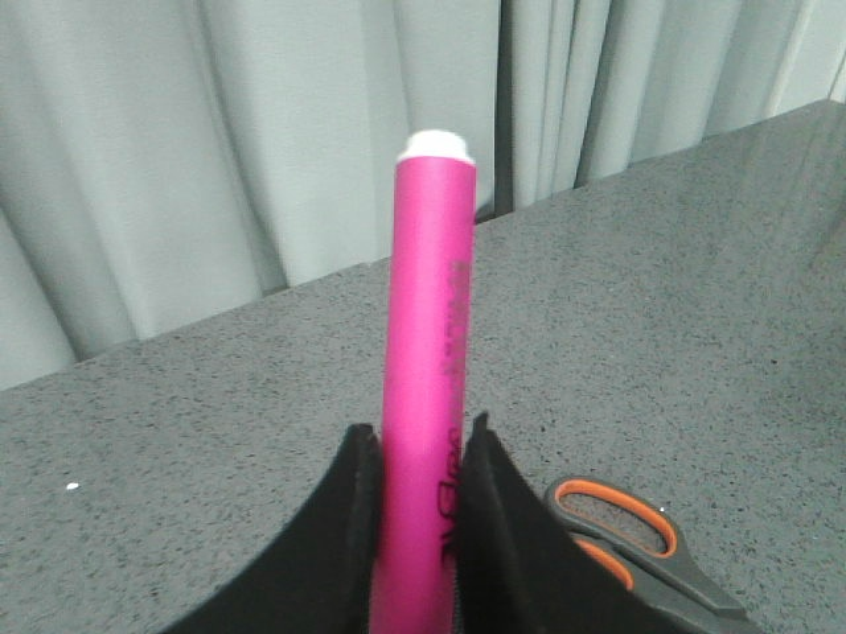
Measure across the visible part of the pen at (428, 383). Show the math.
Actual size: about 1.2 cm
Opposite edges: (384, 381), (462, 385)
Apparent size = sqrt((462 - 384)^2 + (385 - 381)^2) = 78 px
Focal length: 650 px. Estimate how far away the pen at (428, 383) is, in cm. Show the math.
Distance = focal length * actual size / apparent size = 650 * 1.2 / 78 = 10.0 cm
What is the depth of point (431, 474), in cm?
9.9
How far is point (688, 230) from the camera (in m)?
0.585
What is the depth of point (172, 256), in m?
0.437
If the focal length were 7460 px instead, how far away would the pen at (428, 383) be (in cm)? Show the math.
Distance = focal length * actual size / apparent size = 7460 * 1.2 / 78 = 114.8 cm
